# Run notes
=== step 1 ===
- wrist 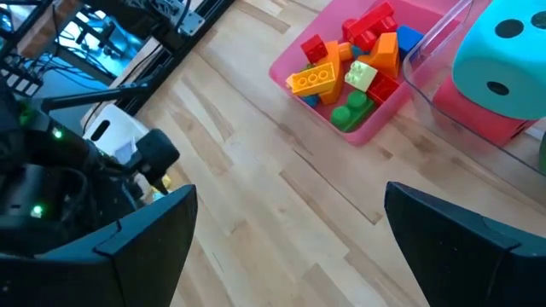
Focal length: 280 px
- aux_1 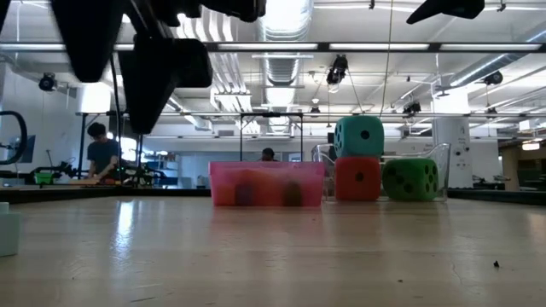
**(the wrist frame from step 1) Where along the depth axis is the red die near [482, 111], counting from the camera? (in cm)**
27.0 centimetres

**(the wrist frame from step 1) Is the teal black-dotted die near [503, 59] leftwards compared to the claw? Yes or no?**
no

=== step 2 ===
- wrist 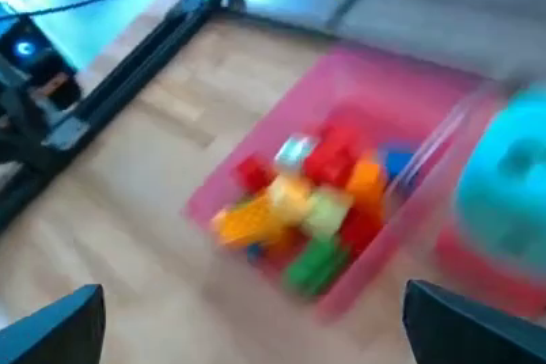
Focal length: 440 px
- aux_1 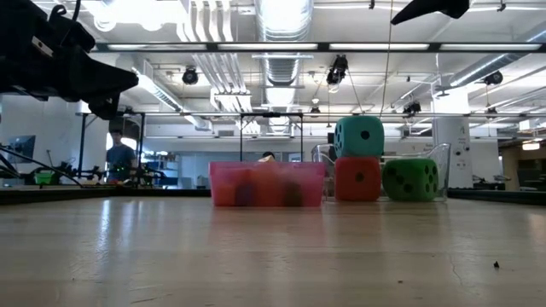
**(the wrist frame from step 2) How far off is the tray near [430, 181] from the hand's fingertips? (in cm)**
31.4 centimetres

